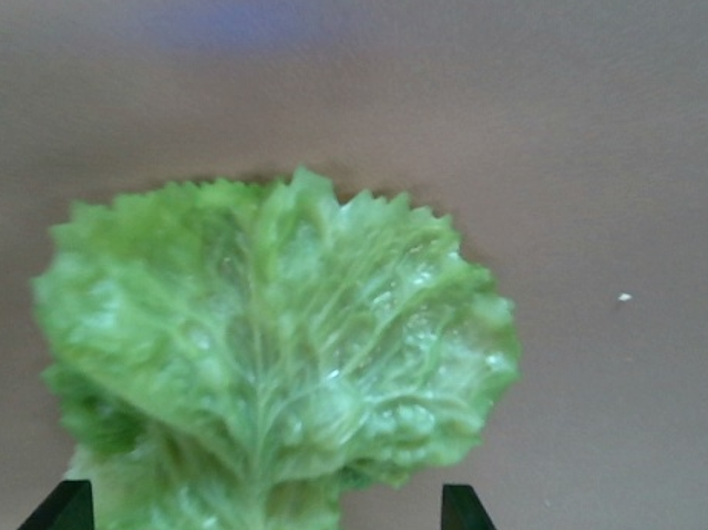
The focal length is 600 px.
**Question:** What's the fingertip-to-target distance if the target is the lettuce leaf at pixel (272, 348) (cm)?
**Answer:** I'd put it at 5.3 cm.

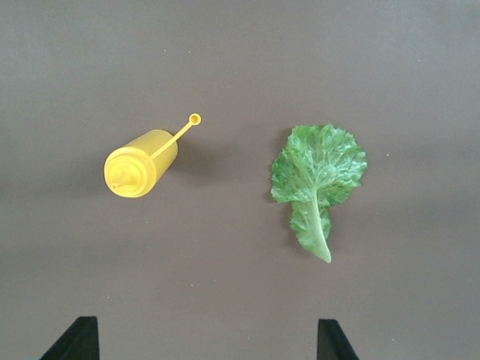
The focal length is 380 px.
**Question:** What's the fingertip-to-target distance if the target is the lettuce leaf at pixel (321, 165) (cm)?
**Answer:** I'd put it at 33.1 cm.

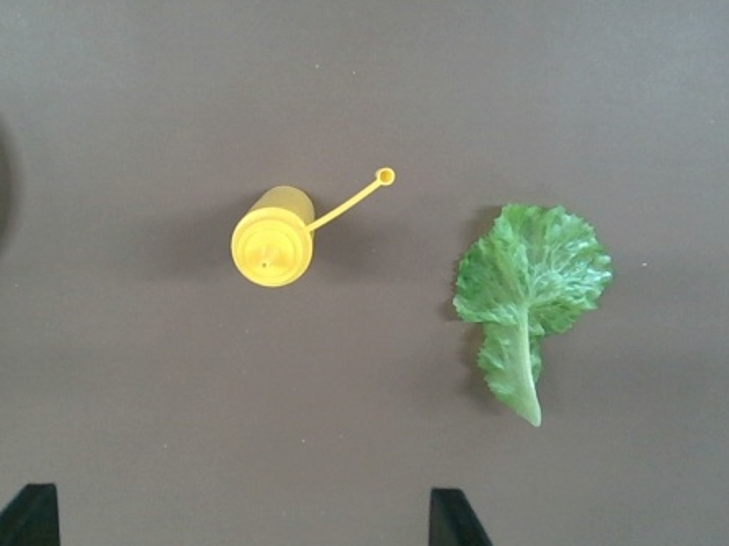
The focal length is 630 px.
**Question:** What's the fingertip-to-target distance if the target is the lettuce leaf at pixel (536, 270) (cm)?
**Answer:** I'd put it at 38.6 cm.

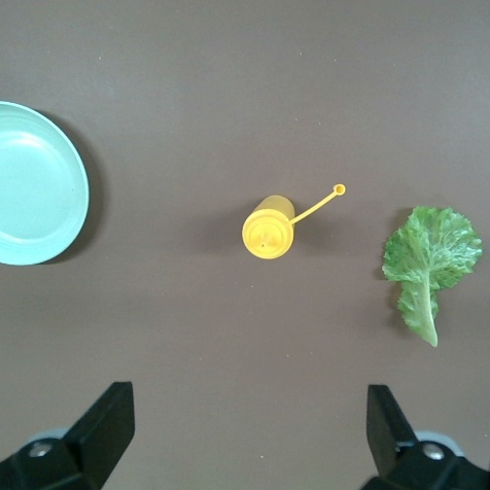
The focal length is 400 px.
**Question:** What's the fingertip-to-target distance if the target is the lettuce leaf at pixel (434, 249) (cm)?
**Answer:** I'd put it at 38.5 cm.

